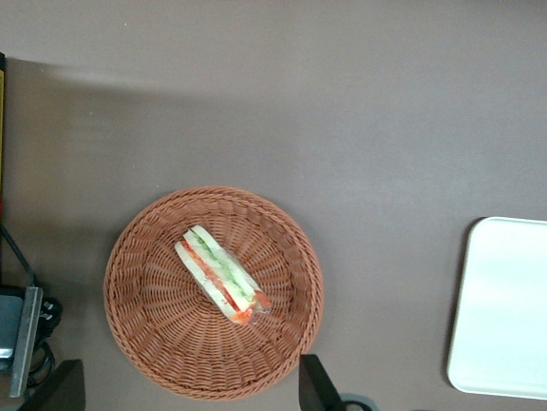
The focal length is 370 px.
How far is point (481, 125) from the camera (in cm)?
51.8
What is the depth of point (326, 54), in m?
0.51
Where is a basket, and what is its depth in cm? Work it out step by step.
Position in the image: (143, 324)
Opposite edges: (103, 293), (323, 293)
Size in pixels = 323 - 103 = 220 px
Physical size ≈ 29.4 cm
Distance from the camera = focal length * physical size / size in pixels = 370 * 29.4 / 220 = 49.4 cm
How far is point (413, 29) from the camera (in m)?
0.51
